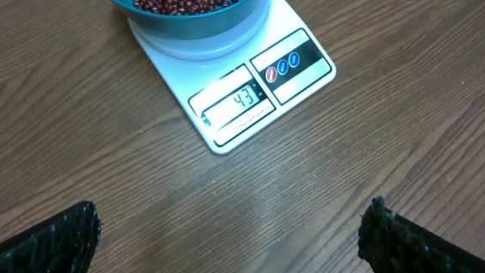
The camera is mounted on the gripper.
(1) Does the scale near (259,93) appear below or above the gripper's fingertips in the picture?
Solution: above
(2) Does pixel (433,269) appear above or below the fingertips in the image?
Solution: below
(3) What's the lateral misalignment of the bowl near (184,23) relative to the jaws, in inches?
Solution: left 1.4 inches
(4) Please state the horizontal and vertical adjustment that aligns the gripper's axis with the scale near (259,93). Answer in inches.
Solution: right 0.9 inches, down 0.9 inches
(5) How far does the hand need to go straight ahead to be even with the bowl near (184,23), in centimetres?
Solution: approximately 14.1 centimetres
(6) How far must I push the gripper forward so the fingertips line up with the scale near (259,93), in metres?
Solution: approximately 0.182 metres
